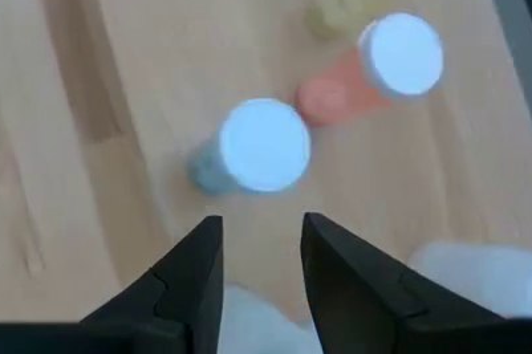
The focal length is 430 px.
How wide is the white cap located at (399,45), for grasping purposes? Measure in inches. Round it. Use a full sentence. From the image, the width of the white cap located at (399,45) is estimated at 1 in.
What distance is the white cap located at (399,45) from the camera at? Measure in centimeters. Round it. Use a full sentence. The camera sees the white cap located at (399,45) at a depth of 13 cm.
